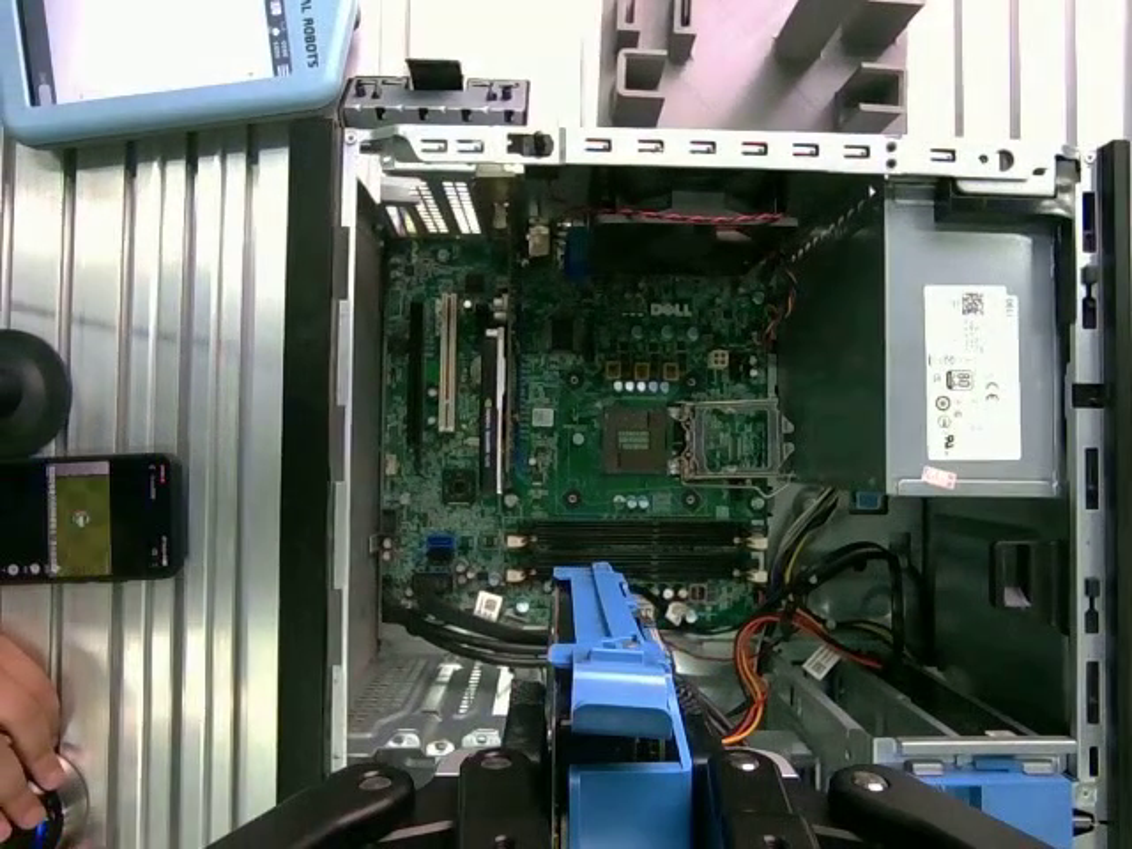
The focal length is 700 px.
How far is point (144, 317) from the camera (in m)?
0.454
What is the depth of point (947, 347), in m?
0.308
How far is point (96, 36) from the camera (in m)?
0.430
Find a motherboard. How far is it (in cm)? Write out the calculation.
Pixel: (579, 416)
Opposite edges: (385, 425), (783, 433)
Size in the image = √((783 - 385)² + (433 - 425)²) = 398 px
Actual size ≈ 24.7 cm
Distance from the camera = focal length × actual size / size in the image = 700 × 24.7 / 398 = 43.4 cm
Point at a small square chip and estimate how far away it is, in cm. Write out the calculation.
Pixel: (634, 434)
Opposite edges: (636, 407), (636, 473)
Size in the image = 473 - 407 = 66 px
Actual size ≈ 4.1 cm
Distance from the camera = focal length × actual size / size in the image = 700 × 4.1 / 66 = 43.5 cm
